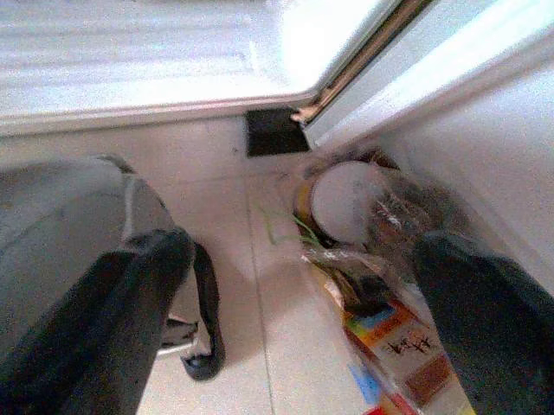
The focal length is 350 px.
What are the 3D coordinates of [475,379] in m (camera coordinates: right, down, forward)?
(0.043, 0.038, 0.075)

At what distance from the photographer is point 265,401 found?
1.782 ft

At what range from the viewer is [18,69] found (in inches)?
16.83

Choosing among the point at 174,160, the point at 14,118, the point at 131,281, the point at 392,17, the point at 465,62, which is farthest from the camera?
the point at 174,160

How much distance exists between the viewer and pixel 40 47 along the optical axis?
0.427 m

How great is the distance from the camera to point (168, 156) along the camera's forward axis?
1.843 ft

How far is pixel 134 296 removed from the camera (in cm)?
6.8

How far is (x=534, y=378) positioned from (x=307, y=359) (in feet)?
1.769

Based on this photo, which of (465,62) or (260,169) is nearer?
(465,62)

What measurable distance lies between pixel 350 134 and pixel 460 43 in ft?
0.648

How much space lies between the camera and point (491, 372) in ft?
0.236

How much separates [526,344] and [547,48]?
0.149 metres

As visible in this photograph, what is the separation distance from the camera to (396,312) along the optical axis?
374mm

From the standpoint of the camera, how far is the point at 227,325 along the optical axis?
0.559m

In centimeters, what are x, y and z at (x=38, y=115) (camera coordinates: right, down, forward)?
(-29.7, -10.9, 43.5)

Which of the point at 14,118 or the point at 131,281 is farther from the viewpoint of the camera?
the point at 14,118

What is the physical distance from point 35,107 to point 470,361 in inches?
20.42

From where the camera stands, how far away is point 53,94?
0.435 meters

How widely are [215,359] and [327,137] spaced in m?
0.328

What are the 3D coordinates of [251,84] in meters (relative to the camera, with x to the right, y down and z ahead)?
(-0.033, -0.157, 0.463)

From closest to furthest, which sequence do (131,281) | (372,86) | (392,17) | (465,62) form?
(131,281)
(465,62)
(392,17)
(372,86)

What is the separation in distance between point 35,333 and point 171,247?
0.037 metres

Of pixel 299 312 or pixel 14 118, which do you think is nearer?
pixel 14 118
